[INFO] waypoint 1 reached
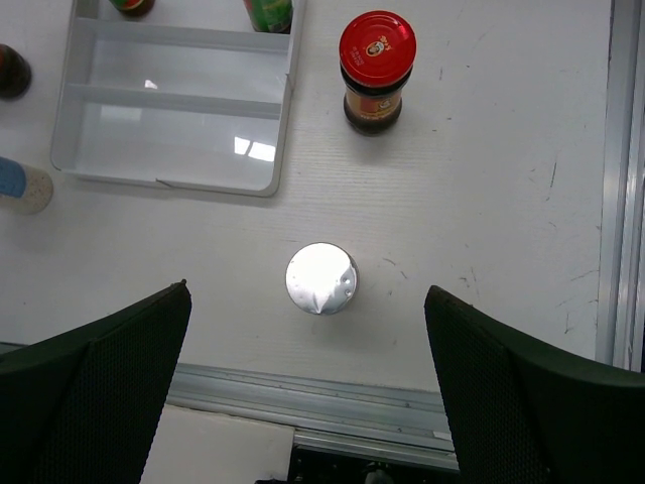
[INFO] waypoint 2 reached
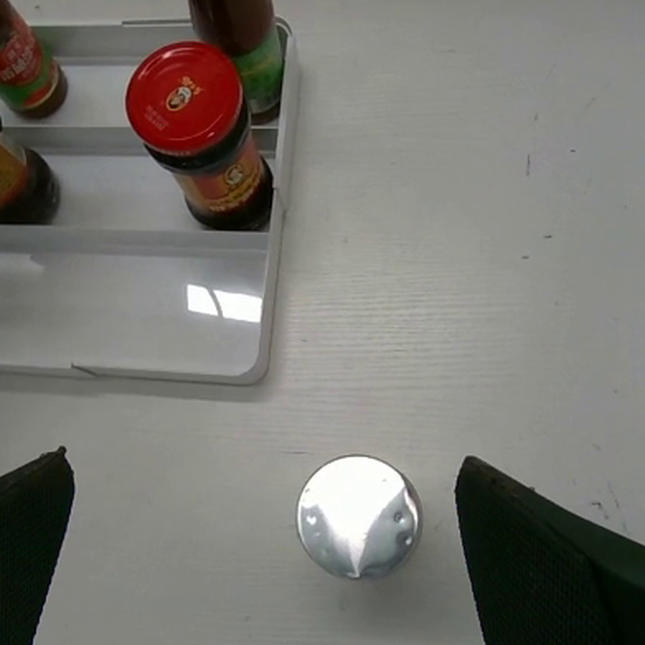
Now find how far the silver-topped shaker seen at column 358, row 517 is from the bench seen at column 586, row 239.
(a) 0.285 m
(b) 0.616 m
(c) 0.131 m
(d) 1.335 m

a

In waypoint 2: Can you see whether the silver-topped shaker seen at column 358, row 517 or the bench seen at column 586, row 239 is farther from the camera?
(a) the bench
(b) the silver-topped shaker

a

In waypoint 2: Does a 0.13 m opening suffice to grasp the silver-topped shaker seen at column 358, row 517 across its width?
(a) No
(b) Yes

b

